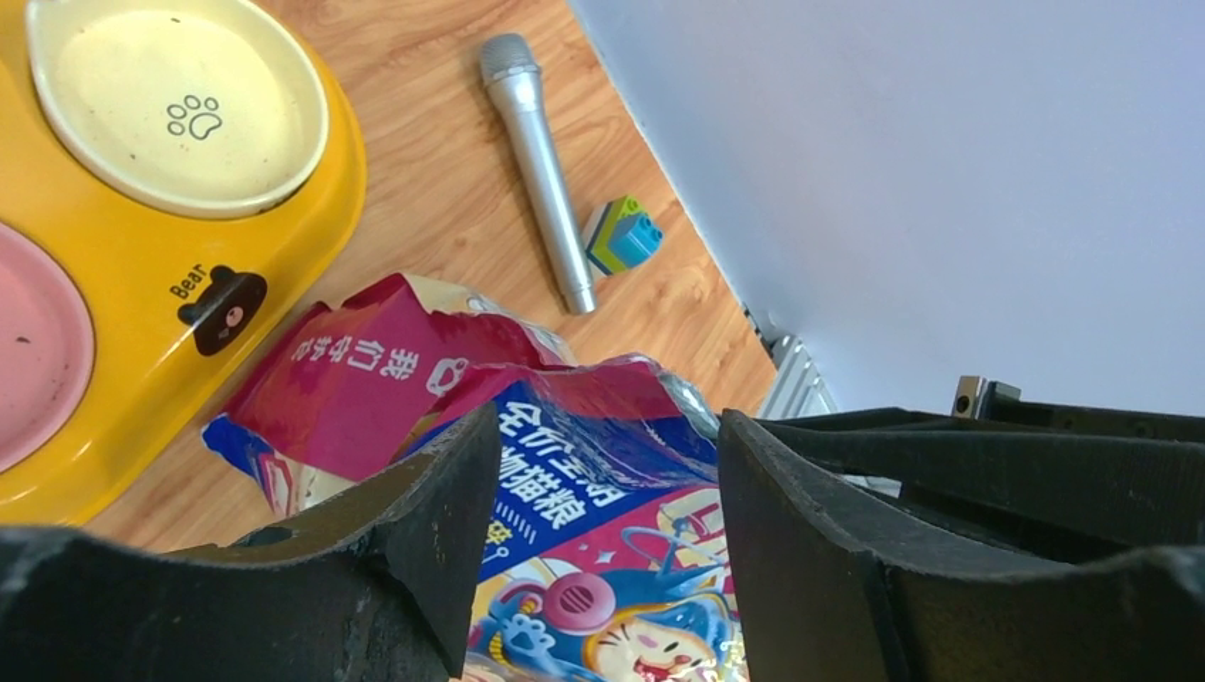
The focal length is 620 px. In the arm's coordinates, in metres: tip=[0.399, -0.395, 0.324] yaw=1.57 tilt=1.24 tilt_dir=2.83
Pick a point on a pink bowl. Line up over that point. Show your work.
Pink bowl: at (47, 341)
Going straight down, the gripper lands at: (353, 448)
Offset right in the picture ~ -0.111 m
Offset up in the picture ~ 0.049 m
Picture right, in the arm's axes = (cos(yaw), sin(yaw)) = (cos(1.57), sin(1.57)) = (0.001, 1.000)
Picture up, in the arm's axes = (-sin(yaw), cos(yaw)) = (-1.000, 0.001)
Move = offset right * picture right + offset up * picture up = -0.111 * (0.001, 1.000) + 0.049 * (-1.000, 0.001) = (-0.049, -0.111) m
Target = tip + move = (0.399, -0.395) + (-0.049, -0.111) = (0.350, -0.506) m
Length of the move = sqrt((-0.049)**2 + (-0.111)**2) = 0.121 m
Already lined up (within 0.02 m)? 0.121 >= 0.02, so no
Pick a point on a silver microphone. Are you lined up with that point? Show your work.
Silver microphone: at (508, 60)
Going straight down, the gripper lands at: (353, 448)
Offset right in the picture ~ 0.117 m
Offset up in the picture ~ 0.312 m
Picture right, in the arm's axes = (cos(yaw), sin(yaw)) = (cos(1.57), sin(1.57)) = (0.001, 1.000)
Picture up, in the arm's axes = (-sin(yaw), cos(yaw)) = (-1.000, 0.001)
Move = offset right * picture right + offset up * picture up = 0.117 * (0.001, 1.000) + 0.312 * (-1.000, 0.001) = (-0.312, 0.117) m
Target = tip + move = (0.399, -0.395) + (-0.312, 0.117) = (0.087, -0.278) m
Length of the move = sqrt((-0.312)**2 + 0.117**2) = 0.333 m
Lined up (within 0.02 m)? 0.333 >= 0.02, so no
